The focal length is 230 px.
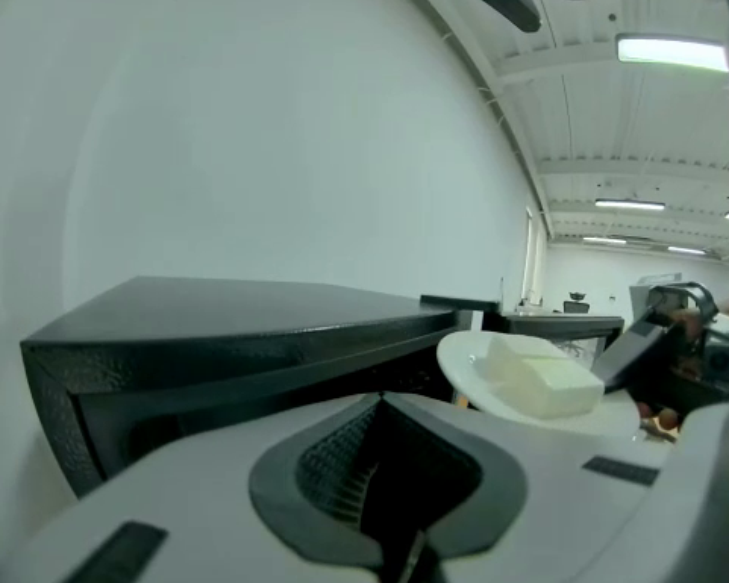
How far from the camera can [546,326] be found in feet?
0.83

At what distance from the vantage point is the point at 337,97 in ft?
2.10

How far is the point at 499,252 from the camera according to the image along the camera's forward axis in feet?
6.33

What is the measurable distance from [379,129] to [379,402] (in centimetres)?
98.1

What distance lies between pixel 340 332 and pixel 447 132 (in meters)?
1.47

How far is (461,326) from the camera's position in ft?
0.92

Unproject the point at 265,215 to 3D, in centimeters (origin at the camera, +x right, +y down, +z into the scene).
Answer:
(-26.5, -20.0, 57.3)

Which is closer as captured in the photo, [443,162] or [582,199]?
[443,162]

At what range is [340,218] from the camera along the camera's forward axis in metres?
0.74

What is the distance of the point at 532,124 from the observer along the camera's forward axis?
6.026ft

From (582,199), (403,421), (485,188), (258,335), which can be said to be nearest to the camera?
(403,421)

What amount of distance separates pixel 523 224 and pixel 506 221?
0.95m

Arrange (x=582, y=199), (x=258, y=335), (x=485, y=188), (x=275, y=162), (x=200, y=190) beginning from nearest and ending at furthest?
1. (x=258, y=335)
2. (x=200, y=190)
3. (x=275, y=162)
4. (x=485, y=188)
5. (x=582, y=199)

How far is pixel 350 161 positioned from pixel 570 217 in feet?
15.51

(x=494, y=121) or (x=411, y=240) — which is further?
(x=494, y=121)

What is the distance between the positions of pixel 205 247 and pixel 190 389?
0.52 metres

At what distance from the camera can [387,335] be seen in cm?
17.6

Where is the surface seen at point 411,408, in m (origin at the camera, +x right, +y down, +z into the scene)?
(0.018, 0.047, 0.085)

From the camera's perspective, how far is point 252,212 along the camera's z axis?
1.793 feet

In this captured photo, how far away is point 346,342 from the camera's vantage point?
0.15m

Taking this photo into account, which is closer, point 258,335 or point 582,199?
point 258,335

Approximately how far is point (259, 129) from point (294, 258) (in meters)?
0.37

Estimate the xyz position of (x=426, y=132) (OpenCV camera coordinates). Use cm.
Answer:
(30.5, -81.2, 98.9)
